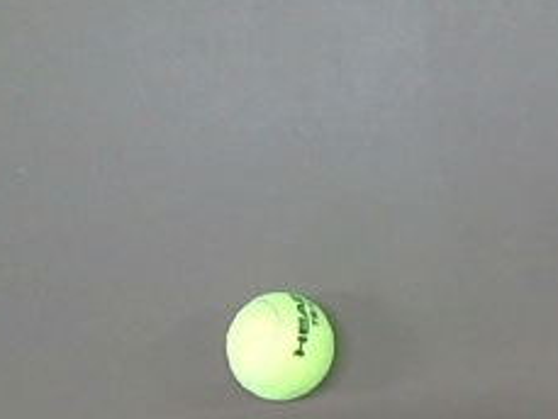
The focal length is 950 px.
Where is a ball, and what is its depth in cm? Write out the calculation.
Pixel: (281, 347)
Edge pixels: (225, 347), (335, 347)
Span in the image = 335 - 225 = 110 px
Real span ~ 6.6 cm
Distance from the camera = focal length * real span / span in the image = 950 * 6.6 / 110 = 57.0 cm
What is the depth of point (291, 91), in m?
0.602
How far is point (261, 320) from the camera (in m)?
0.565
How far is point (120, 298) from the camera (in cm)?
61.4
